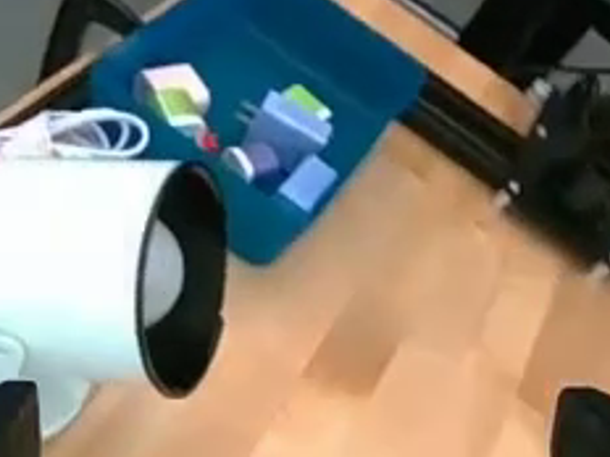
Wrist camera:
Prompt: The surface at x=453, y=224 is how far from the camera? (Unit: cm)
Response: 74.2 centimetres.

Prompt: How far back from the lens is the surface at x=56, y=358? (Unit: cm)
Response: 36.3 centimetres.

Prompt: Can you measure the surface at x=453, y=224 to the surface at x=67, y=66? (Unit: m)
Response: 0.345 metres.

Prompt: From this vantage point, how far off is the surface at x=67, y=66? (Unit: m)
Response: 0.652 metres.

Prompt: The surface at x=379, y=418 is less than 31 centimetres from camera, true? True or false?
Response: False.

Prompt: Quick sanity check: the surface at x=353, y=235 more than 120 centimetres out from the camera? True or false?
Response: False.

